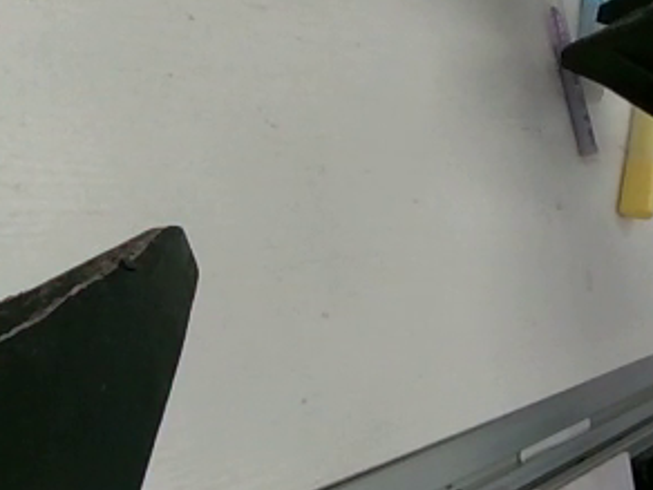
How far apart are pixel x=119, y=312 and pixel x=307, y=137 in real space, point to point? I'd say 28.2 centimetres.
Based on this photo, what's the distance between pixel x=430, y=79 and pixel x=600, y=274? Around 18.2 centimetres, point to point.
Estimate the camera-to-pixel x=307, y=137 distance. It's roughly 40.3 centimetres from the lens.
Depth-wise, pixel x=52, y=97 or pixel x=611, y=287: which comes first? Pixel x=52, y=97 sits closer.
